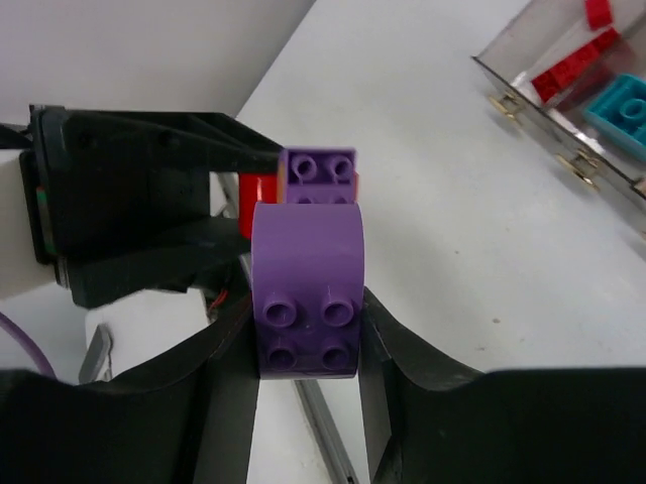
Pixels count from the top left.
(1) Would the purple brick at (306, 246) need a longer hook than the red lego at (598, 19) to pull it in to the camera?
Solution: no
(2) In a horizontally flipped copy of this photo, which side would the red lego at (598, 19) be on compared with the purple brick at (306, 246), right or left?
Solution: left
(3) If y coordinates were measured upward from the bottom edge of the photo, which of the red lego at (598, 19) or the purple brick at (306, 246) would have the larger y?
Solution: the red lego
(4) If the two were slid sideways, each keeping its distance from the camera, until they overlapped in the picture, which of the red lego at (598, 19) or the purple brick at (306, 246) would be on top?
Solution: the purple brick
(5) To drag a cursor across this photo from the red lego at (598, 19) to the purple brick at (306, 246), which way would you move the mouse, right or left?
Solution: left
